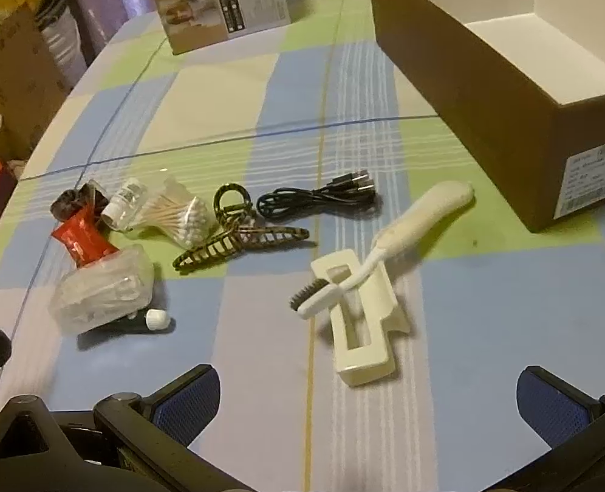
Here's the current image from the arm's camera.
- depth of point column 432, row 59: 38 cm
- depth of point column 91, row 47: 162 cm
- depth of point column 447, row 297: 30 cm
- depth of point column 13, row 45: 109 cm
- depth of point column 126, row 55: 68 cm
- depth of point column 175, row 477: 6 cm
